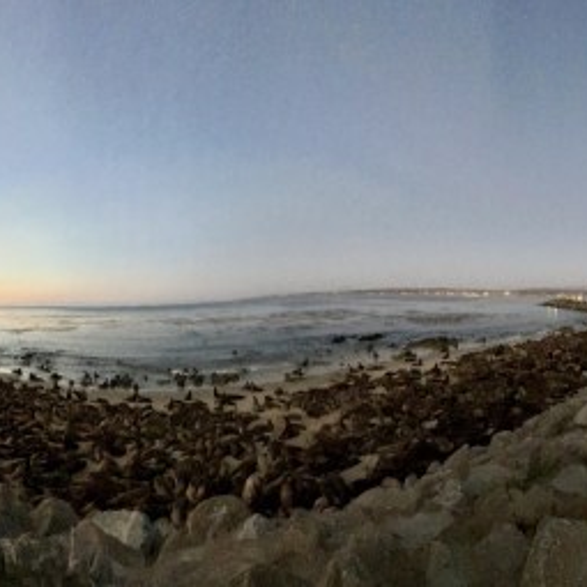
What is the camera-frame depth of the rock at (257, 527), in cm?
595.9
